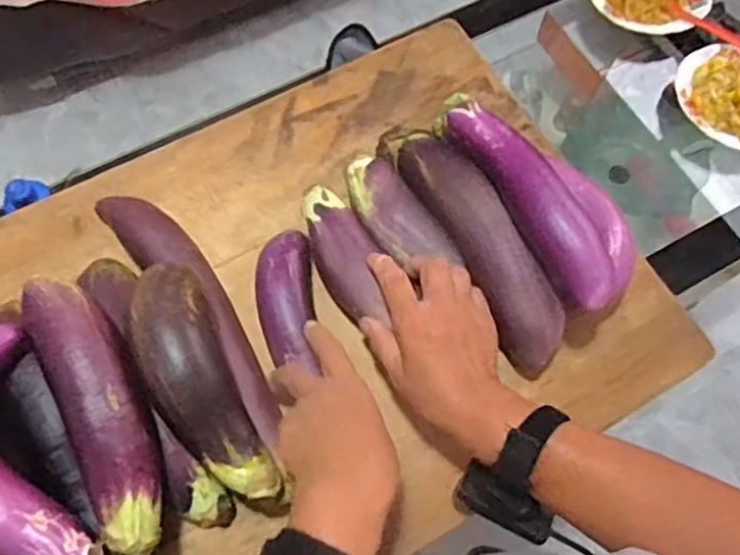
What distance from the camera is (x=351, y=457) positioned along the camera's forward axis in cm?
42.9

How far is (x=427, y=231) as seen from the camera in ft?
1.870

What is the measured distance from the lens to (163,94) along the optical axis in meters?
1.565

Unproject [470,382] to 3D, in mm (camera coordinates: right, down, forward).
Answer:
(71, 75, 488)

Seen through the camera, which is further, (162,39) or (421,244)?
(162,39)

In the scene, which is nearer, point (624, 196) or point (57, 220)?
point (57, 220)

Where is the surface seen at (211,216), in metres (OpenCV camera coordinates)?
(-0.147, -0.056, 0.621)

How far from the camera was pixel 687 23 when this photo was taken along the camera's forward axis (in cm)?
108.9

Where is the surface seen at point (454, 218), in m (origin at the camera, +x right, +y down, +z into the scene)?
(0.071, -0.050, 0.575)

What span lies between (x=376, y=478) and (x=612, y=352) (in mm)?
267

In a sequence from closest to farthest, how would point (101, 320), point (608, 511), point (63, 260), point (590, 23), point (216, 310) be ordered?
point (608, 511) → point (101, 320) → point (216, 310) → point (63, 260) → point (590, 23)

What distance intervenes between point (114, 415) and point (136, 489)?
5.2cm

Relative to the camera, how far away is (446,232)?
0.579 metres

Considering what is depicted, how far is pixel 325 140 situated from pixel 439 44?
15.9 cm

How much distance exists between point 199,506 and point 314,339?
0.494 ft

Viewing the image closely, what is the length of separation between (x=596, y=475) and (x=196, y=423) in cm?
26.6

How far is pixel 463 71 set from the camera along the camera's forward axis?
2.251 ft

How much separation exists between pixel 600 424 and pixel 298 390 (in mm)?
244

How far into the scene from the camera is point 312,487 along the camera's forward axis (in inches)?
16.32

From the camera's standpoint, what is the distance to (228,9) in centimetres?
159.2

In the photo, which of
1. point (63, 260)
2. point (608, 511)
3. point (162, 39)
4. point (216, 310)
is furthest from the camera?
point (162, 39)

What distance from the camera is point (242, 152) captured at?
645 mm

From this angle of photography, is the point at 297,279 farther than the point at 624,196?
No
